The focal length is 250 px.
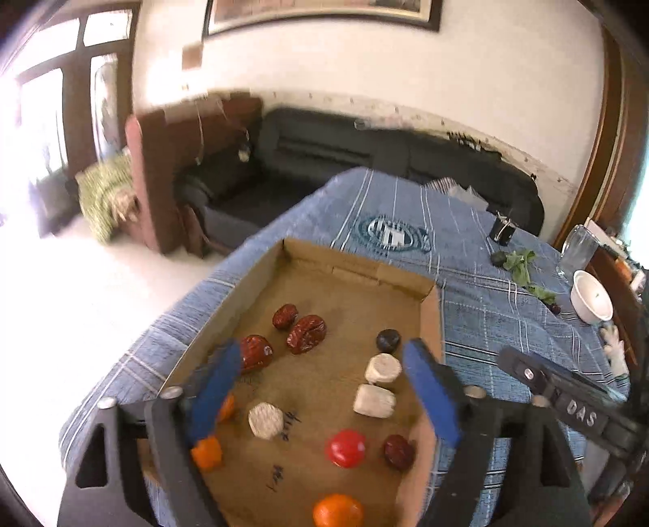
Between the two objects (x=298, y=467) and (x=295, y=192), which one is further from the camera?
(x=295, y=192)

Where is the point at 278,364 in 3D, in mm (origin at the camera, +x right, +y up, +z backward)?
(-42, -85, -219)

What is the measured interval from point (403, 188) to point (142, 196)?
1330 mm

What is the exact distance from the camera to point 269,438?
0.516ft

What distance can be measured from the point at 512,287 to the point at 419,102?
4.532 feet

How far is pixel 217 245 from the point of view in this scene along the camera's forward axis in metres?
1.263

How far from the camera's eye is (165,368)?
18.6 cm

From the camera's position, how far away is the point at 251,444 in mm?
157

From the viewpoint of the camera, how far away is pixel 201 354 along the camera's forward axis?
0.194 m

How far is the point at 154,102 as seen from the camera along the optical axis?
5.945 feet

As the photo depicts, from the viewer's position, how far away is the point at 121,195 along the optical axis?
1.194 meters

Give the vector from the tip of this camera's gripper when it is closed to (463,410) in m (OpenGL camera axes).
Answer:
(0.045, -0.009, 0.069)

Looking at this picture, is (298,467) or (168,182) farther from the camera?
(168,182)

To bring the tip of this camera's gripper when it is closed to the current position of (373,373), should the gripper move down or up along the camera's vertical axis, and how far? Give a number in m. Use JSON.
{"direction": "down", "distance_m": 0.053}

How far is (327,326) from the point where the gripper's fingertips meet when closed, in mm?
133

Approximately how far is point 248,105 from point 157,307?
4.588 feet

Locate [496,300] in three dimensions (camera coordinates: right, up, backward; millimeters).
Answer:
(277, -44, -327)

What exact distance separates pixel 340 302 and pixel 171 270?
4.572ft

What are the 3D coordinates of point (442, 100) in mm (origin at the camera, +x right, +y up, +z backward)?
(722, 1040, -1112)

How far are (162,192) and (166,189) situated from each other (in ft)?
0.095

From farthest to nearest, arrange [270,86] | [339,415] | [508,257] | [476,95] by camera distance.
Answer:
[270,86], [476,95], [508,257], [339,415]

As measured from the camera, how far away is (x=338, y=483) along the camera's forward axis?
14.1 centimetres

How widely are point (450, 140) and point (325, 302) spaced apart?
1.354 metres

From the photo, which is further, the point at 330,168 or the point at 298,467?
the point at 330,168

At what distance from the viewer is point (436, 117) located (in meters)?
1.186

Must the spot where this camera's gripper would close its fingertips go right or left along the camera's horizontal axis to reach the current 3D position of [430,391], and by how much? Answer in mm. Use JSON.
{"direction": "right", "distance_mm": 41}

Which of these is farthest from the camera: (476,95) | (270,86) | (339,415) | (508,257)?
(270,86)
